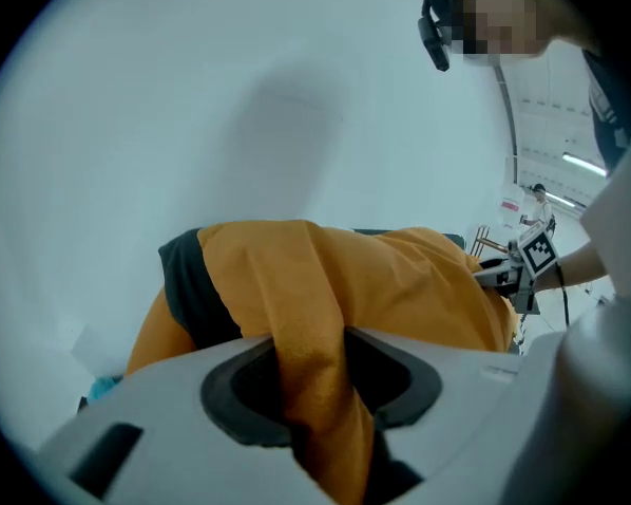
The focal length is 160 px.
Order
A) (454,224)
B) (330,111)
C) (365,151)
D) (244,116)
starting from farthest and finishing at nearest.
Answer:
(454,224) > (365,151) > (330,111) > (244,116)

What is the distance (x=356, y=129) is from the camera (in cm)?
33.5

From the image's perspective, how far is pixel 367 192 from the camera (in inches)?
16.76

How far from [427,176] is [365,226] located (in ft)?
1.232

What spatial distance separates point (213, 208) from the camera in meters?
0.275

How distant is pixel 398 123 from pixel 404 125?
3.4cm

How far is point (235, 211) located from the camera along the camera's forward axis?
0.297 meters

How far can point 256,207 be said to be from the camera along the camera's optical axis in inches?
12.36

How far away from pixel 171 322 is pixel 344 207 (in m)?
0.441

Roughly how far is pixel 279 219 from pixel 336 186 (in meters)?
0.163

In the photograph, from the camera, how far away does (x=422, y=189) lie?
537 millimetres

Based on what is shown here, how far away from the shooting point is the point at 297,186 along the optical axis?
0.335 meters

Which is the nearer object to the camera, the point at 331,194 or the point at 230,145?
the point at 230,145

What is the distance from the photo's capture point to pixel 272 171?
0.986 feet

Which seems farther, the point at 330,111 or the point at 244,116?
the point at 330,111

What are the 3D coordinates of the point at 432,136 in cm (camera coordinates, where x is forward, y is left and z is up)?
(45.3, -45.2, 44.8)

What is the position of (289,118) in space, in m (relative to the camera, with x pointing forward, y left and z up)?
(0.267, 0.052, 0.274)

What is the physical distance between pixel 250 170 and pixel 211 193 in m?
0.089

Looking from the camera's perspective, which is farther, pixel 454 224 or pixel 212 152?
pixel 454 224

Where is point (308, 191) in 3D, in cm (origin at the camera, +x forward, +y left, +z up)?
(35.1, 1.5, 13.9)

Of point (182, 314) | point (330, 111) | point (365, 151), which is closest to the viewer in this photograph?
point (182, 314)

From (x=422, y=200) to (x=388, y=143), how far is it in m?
0.299

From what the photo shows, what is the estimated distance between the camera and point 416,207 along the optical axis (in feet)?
1.822
